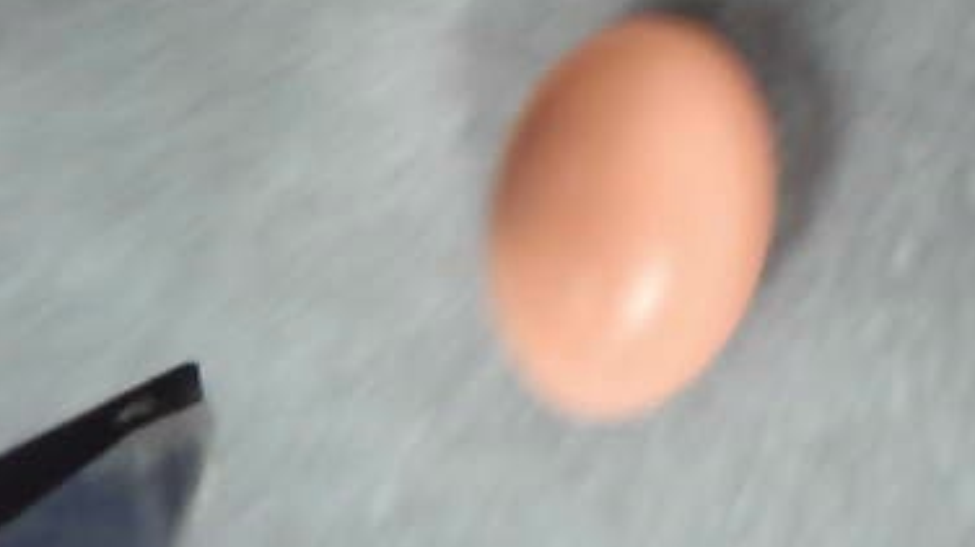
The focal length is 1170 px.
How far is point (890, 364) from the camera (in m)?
0.20
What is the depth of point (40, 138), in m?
0.21
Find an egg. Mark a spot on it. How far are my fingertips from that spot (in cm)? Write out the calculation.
Where the fingertips would meet: at (621, 395), depth ≈ 13.4 cm
Egg: at (634, 193), depth ≈ 16.7 cm
Ahead = object depth − fingertip depth = 16.7 − 13.4 = 3.3 cm
Right of the fingertips ≈ 0.2 cm
Down from the fingertips ≈ -2.3 cm
Total distance = √(ahead² + right² + down²) = √(3.3² + 0.2² + (-2.3)²) = 4.0 cm
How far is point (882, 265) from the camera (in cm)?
19.6
